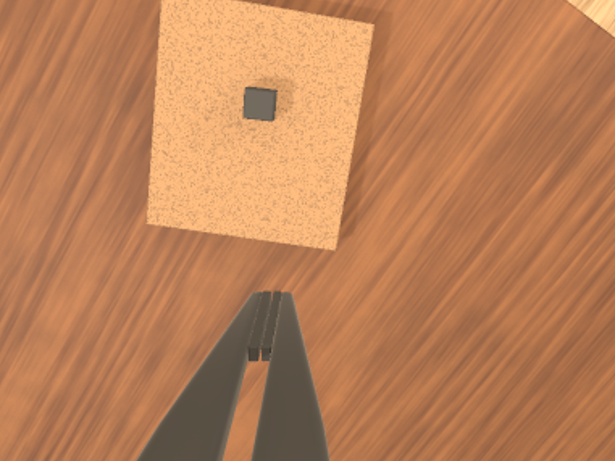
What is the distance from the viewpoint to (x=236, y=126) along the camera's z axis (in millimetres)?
371

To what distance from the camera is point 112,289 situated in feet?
1.444

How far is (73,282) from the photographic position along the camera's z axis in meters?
0.439

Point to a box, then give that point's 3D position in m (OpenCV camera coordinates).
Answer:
[254, 158], at (-0.038, -0.052, 0.378)

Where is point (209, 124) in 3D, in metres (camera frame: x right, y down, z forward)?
(-0.069, -0.075, 0.371)

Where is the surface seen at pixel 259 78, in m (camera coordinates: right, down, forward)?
(-0.033, -0.106, 0.360)

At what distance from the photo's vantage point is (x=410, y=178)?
1.322 feet

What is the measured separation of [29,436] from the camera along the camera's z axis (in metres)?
0.488

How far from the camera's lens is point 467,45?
370 mm

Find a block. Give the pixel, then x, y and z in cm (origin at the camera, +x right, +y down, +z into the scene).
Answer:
(259, 103), at (-3.2, -8.5, 34.6)

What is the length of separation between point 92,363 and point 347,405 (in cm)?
22.3

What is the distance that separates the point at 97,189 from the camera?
413 millimetres

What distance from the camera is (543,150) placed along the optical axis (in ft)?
1.289
